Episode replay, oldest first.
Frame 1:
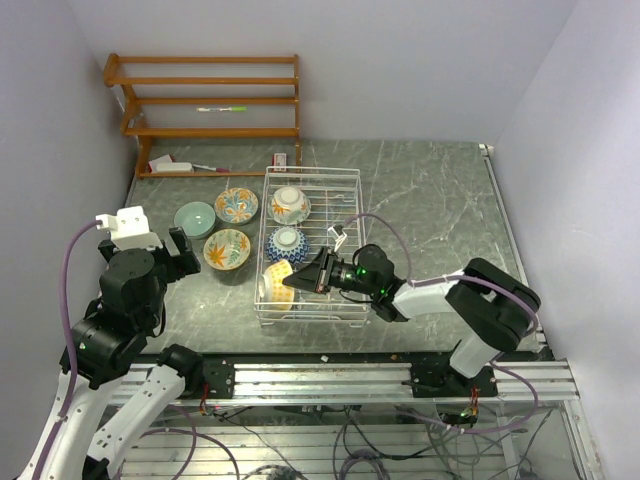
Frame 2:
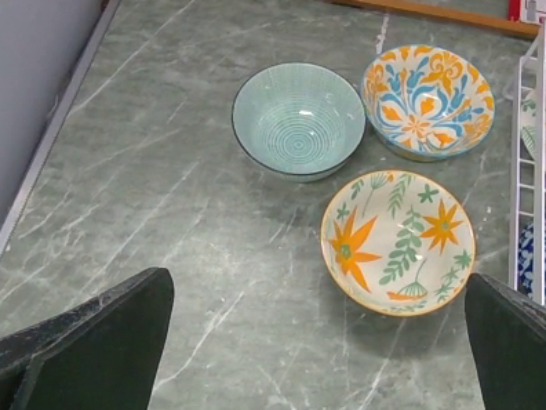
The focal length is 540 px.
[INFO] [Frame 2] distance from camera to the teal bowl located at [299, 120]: 0.485 m
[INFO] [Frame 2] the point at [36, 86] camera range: 0.516 m
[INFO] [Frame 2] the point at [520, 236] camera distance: 0.428 m
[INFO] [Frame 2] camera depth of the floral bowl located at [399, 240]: 0.455 m
